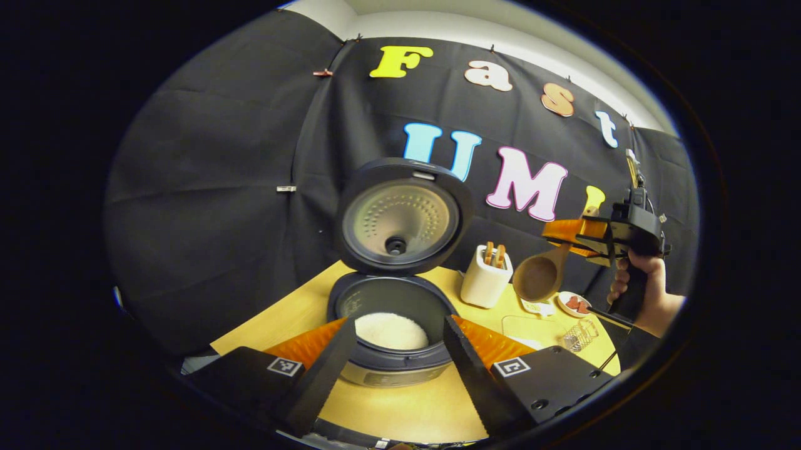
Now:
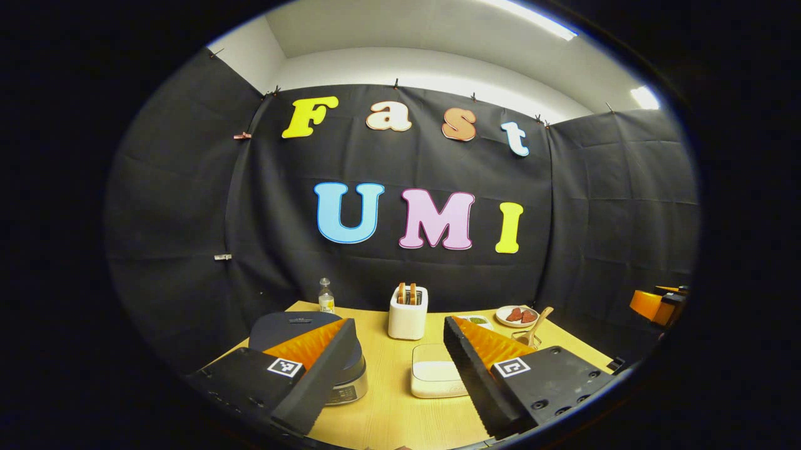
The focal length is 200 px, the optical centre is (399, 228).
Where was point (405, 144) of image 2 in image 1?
[506, 103]
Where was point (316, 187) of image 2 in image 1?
[407, 126]
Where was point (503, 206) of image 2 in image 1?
[589, 189]
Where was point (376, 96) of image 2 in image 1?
[473, 55]
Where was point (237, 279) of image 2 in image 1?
[298, 214]
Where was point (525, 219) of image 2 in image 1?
[605, 208]
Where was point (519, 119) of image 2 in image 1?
[609, 112]
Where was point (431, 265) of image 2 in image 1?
[511, 230]
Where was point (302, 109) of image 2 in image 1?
[392, 54]
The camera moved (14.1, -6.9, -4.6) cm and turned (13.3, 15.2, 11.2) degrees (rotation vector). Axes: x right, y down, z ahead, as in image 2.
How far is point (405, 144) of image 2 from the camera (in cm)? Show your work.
Match in image 1: (506, 103)
Lens distortion: too large to triangulate
Estimated depth ≈ 93.2 cm
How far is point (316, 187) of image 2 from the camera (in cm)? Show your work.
Match in image 1: (407, 126)
Lens distortion: too large to triangulate
Estimated depth ≈ 89.2 cm
